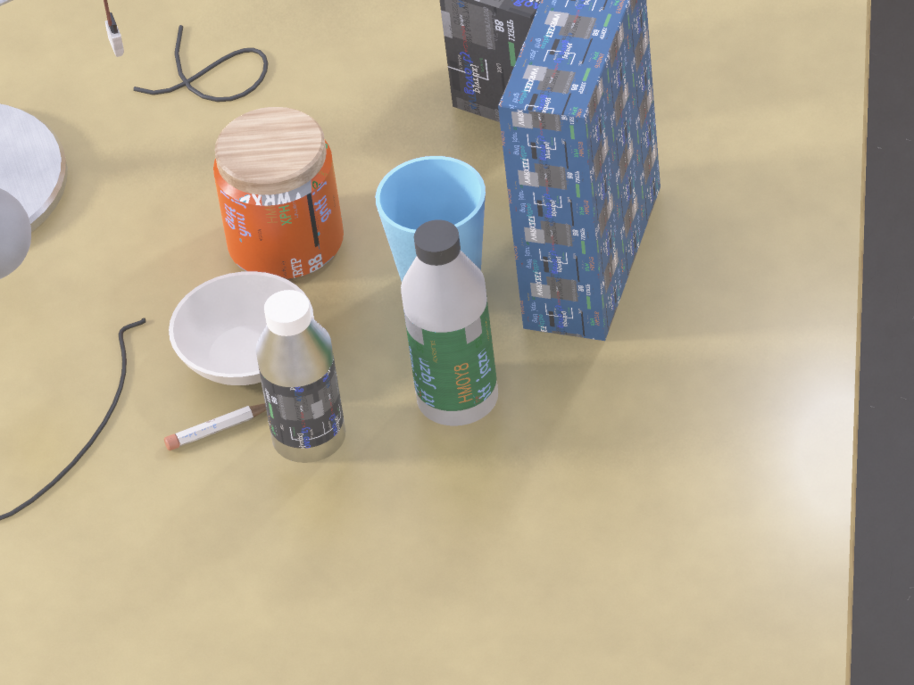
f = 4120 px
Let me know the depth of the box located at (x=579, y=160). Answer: approx. 274cm
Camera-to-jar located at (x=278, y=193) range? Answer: approx. 287cm
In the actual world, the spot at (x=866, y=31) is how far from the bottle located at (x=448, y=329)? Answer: approx. 49cm
